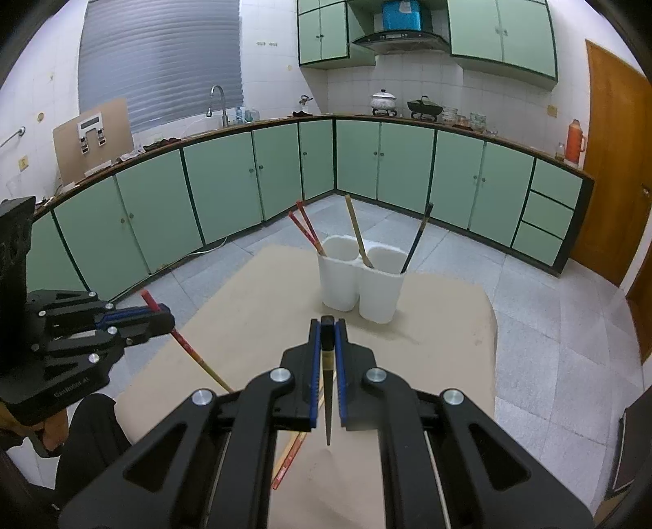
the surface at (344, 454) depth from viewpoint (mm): 259
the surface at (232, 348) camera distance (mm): 404
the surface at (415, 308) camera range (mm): 472
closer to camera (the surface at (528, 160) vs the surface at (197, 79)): surface at (528, 160)
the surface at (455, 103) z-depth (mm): 1622
